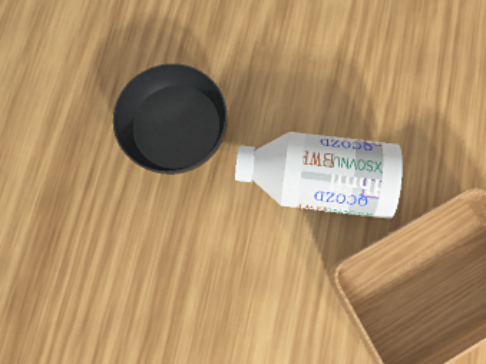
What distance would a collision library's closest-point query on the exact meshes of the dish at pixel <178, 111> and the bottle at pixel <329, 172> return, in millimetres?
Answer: 17 mm
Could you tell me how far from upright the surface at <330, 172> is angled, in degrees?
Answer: 81°
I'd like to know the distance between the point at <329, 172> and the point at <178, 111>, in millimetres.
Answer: 160 mm
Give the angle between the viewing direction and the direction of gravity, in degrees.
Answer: 10°
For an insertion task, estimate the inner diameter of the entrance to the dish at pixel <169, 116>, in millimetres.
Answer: 95 mm
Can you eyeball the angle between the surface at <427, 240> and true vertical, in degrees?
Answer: 90°
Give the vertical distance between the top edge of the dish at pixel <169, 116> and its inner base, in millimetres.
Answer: 30 mm
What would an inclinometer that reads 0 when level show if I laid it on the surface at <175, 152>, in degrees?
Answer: 0°
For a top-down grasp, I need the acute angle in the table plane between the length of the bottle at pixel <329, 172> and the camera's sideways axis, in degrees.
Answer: 8°
